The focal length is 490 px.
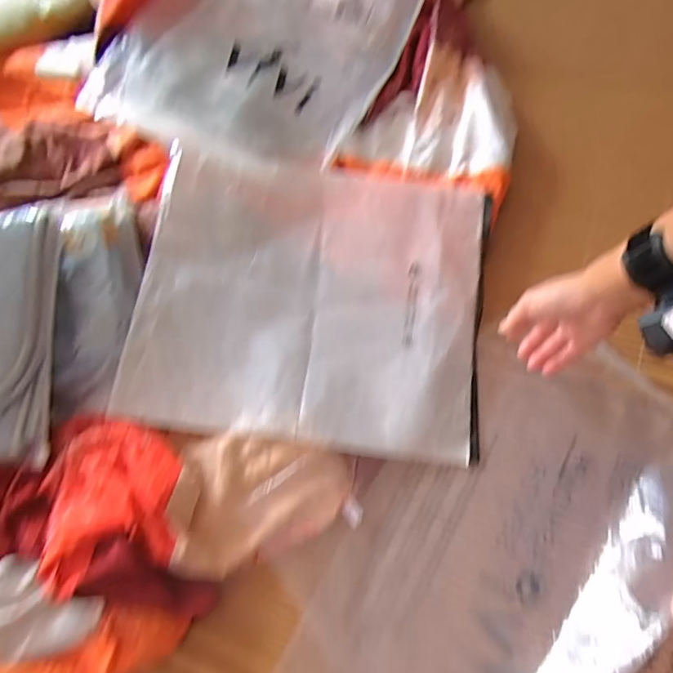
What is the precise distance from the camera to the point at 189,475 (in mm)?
511

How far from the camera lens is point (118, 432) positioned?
530mm

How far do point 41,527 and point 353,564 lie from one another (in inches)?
12.75

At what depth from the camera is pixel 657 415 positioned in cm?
51.6

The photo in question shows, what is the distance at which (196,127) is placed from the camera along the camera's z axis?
0.68 m

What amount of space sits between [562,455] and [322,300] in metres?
0.32

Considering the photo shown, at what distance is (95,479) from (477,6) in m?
0.90

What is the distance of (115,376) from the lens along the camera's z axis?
56.3cm

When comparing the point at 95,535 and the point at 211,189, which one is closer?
the point at 95,535

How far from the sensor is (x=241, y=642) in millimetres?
496

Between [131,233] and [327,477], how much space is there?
39.7 centimetres

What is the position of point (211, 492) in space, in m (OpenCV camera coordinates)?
(-0.134, 0.167, 0.519)

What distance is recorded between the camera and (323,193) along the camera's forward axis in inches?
24.91

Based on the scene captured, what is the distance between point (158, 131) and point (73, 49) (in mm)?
398

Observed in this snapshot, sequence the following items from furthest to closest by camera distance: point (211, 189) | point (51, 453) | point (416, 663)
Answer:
point (211, 189), point (51, 453), point (416, 663)

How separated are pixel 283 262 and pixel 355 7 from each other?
42.1 cm

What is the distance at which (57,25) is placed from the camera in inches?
36.14

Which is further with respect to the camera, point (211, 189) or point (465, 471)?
point (211, 189)

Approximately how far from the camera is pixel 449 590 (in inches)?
19.13

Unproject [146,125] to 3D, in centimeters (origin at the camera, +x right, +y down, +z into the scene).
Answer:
(-26.2, -29.1, 66.9)

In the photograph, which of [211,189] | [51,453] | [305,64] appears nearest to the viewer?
[51,453]

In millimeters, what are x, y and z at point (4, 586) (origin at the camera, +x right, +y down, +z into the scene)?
(-327, 246, 478)

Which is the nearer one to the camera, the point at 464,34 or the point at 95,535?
the point at 95,535
